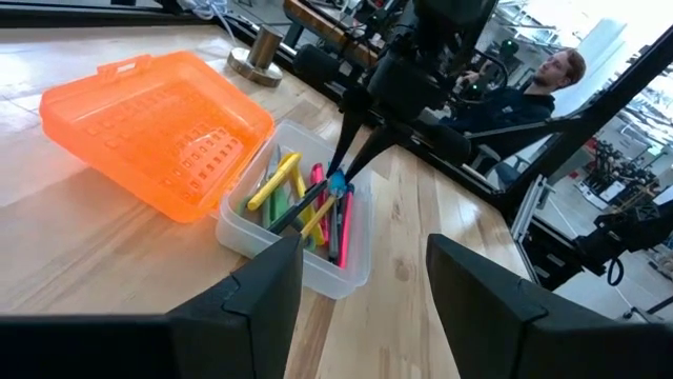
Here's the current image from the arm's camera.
Is the box at column 244, row 237 at a distance of less than 400 millimeters from the tips of the gripper fingers? Reply YES or NO. YES.
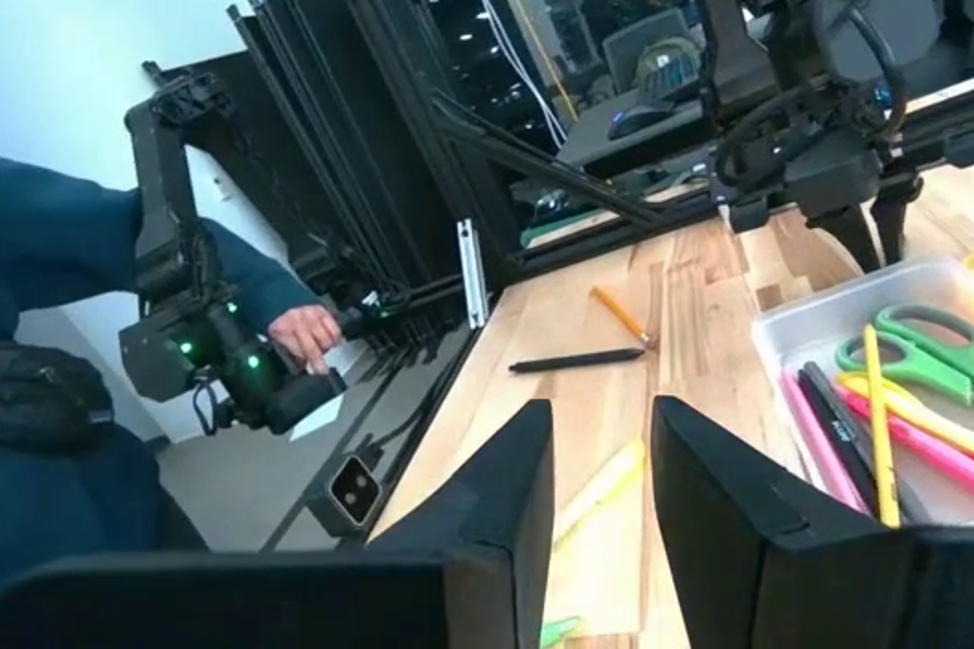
Is the scissors at column 938, row 364 at a distance of less than 100 millimeters from the tips of the gripper fingers? Reply YES or NO. NO.
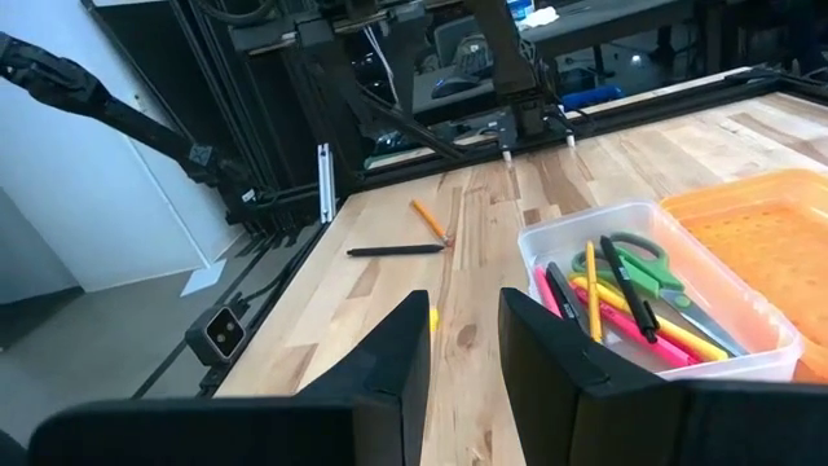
Is the yellow marker at column 593, row 311 at a distance of less than 400 millimeters from the tips of the gripper fingers? Reply YES or NO. YES.
